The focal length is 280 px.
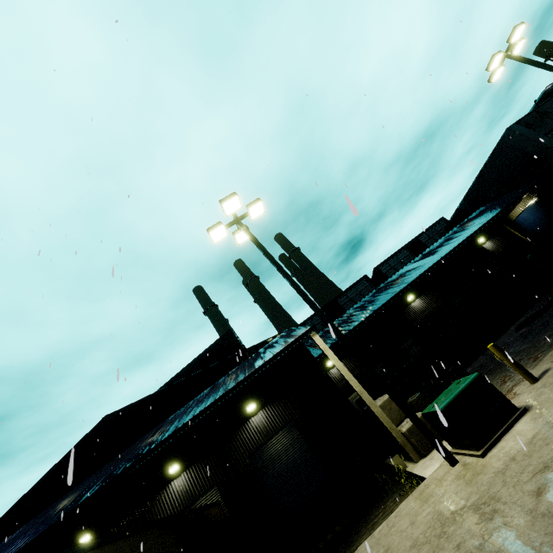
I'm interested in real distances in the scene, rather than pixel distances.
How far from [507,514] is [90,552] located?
28.2 feet

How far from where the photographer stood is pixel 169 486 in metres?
14.6

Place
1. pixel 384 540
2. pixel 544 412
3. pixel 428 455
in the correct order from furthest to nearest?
pixel 428 455
pixel 384 540
pixel 544 412

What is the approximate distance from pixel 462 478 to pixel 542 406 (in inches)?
86.7

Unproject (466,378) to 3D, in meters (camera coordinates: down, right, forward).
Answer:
(2.51, 4.65, 6.78)

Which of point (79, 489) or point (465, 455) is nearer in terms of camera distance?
point (465, 455)

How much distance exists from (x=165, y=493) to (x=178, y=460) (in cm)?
150

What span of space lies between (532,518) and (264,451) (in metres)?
13.7

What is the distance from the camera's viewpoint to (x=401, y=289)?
18281 mm

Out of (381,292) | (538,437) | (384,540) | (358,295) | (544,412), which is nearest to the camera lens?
(538,437)

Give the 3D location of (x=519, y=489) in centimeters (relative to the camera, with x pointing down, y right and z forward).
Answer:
(318, 363, 412)

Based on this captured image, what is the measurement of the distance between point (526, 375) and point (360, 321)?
10.6 meters

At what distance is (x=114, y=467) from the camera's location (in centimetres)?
1221

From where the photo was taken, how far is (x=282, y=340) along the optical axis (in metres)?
14.0

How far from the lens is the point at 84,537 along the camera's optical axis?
13812mm

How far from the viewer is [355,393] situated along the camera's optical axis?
21203 mm

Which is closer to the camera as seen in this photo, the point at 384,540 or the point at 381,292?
the point at 384,540

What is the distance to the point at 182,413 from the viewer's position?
44.9 feet

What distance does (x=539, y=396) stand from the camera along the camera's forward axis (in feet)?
20.1

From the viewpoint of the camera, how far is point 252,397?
639 inches

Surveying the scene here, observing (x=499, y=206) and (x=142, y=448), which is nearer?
(x=142, y=448)

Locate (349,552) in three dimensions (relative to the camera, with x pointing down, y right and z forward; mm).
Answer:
(8479, 2242, 8492)

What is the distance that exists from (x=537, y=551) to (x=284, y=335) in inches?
497
